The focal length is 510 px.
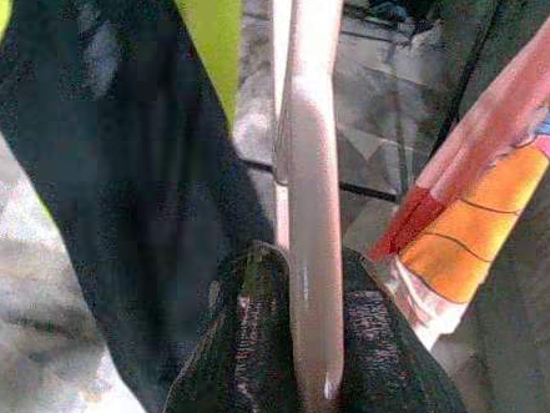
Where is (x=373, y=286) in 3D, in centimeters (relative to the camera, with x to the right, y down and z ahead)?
(1.4, 1.1, 7.1)

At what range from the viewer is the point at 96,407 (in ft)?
2.438

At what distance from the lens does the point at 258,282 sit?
71 mm

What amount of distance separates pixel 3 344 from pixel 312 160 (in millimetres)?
863

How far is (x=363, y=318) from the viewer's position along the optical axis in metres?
0.066

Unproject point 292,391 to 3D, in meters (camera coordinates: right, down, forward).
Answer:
(0.002, 0.022, 0.059)

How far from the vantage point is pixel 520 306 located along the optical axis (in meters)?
0.692

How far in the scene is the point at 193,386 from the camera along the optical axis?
6.0 centimetres

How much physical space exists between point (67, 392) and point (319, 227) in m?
0.808

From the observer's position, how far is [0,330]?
787 millimetres

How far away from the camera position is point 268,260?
75 mm

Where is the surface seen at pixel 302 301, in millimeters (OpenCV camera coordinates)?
(3, 12, 64)

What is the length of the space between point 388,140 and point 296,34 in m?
1.197

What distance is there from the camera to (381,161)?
117.9 centimetres

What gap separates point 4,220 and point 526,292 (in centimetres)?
87.3

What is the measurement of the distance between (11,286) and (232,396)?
905mm

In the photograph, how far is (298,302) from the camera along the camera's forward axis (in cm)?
6.4
